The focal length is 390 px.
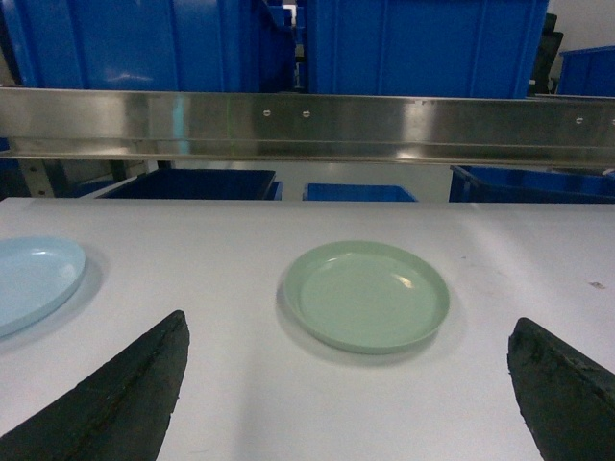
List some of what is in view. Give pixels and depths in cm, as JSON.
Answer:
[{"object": "pale blue plate", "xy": [29, 280], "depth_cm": 44.9}, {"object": "pale green plate", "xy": [365, 295], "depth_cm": 44.6}]

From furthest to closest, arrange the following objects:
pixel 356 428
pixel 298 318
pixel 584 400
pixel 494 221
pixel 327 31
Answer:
1. pixel 494 221
2. pixel 327 31
3. pixel 298 318
4. pixel 356 428
5. pixel 584 400

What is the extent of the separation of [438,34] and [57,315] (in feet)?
1.931

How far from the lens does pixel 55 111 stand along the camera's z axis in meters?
0.552

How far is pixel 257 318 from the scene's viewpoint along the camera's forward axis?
0.412m

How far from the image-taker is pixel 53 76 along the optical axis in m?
0.547

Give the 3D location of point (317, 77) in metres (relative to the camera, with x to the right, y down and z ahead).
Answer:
(0.004, -0.233, 0.554)

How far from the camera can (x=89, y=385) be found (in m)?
0.071

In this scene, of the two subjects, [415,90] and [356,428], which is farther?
[415,90]

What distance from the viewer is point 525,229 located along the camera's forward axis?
1.977 feet

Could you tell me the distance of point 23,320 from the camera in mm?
374

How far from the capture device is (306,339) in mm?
388

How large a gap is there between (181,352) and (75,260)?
461 millimetres

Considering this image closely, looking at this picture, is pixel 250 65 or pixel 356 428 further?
pixel 250 65

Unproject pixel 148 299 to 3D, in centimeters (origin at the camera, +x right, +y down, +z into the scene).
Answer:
(-18.8, 6.9, 43.4)

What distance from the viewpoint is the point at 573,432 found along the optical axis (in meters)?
0.078

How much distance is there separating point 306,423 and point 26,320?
0.294m

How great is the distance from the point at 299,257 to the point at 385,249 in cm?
11.8
